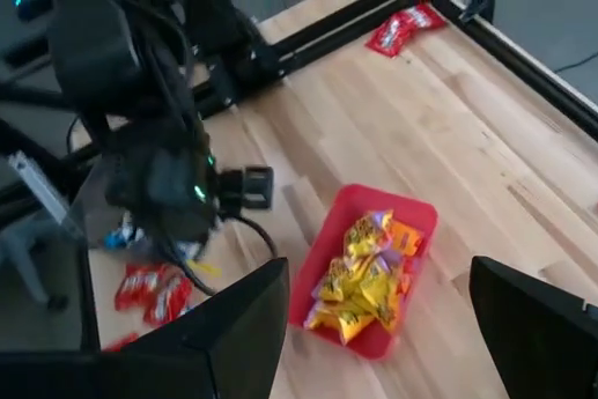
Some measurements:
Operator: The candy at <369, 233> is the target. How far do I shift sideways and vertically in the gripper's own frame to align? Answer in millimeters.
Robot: right 13 mm, then down 133 mm
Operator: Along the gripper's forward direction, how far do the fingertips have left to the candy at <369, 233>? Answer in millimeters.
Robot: 321 mm
